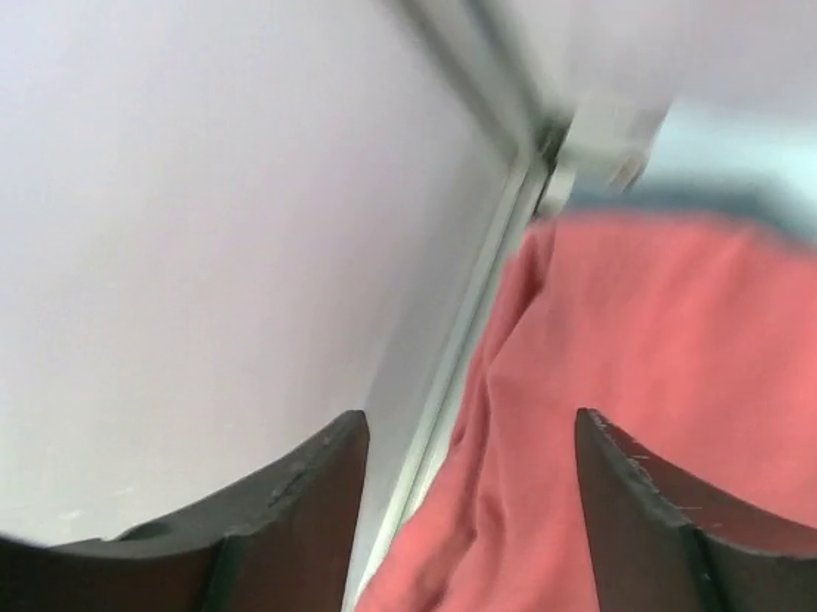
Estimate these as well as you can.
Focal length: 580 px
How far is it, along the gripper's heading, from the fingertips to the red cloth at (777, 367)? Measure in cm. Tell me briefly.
3.3cm or so.

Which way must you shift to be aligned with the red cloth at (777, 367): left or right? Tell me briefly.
Right, that's it.

